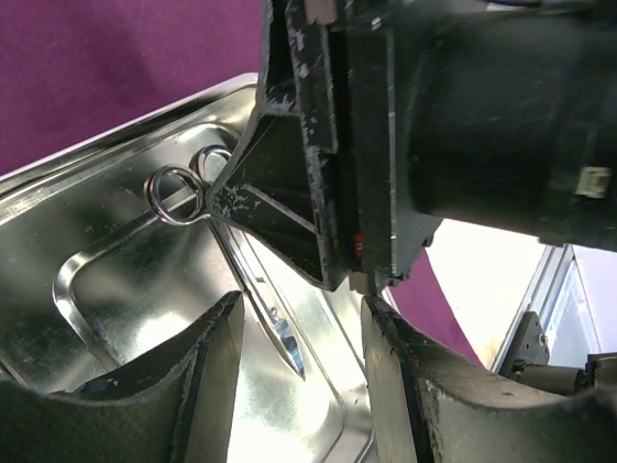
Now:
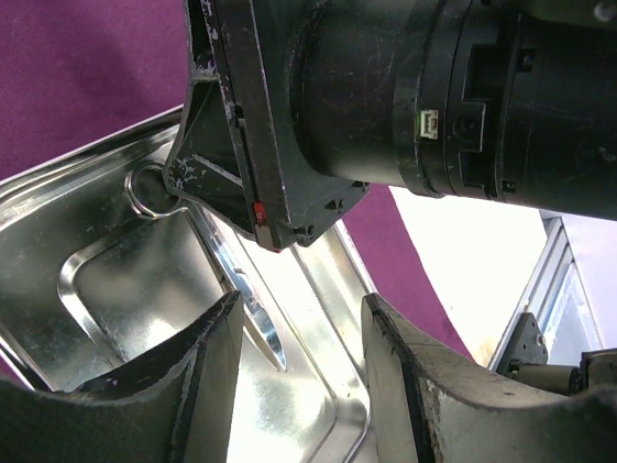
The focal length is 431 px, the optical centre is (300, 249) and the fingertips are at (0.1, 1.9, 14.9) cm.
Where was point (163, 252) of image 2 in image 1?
[172, 255]
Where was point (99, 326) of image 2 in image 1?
[98, 335]
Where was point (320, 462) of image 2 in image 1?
out of view
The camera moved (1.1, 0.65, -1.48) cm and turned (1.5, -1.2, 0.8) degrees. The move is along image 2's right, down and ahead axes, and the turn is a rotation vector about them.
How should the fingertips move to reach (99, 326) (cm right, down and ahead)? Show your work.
Match in image 1: (98, 335)
Lens distortion: small
With the camera's turn undone = (98, 335) rotated by (-1.5, 1.2, -0.8) degrees = (109, 349)
Shift in y = 349 - 326 = 23 px
Pixels from centre = 349 - 249 = 100 px
Depth = (focal length · move down - pixels from centre · move ahead) / shift = (431 · 0.65 - 100 · (-1.48)) / 23 = (280.15 - (-148)) / 23 = 428.15 / 23 = 18.6 cm
Right of the camera = (x - centre x) · depth / focal length = (99 - 300) · 18.6 / 431 = -8.7 cm
Down from the camera = (y - centre y) · depth / focal length = (326 - 249) · 18.6 / 431 = 3.3 cm
From the fingertips = (right, down, depth) - fingertips = (-8.7, 3.3, 18.6) - (0.1, 1.9, 14.9) = (-8.8, 1.4, 3.7) cm
Is that point where the fingertips would close? no
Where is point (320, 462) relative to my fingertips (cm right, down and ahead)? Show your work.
Match in image 1: out of view, so can't triangulate
Estimated depth ≈ 26.2 cm
Right of the camera ≈ 1.2 cm
Down from the camera ≈ 13.1 cm
From the fingertips = (right, down, depth) - fingertips = (1.2, 13.1, 26.2) - (0.1, 1.9, 14.9) = (1.1, 11.2, 11.3) cm
Is that point where the fingertips would close? no
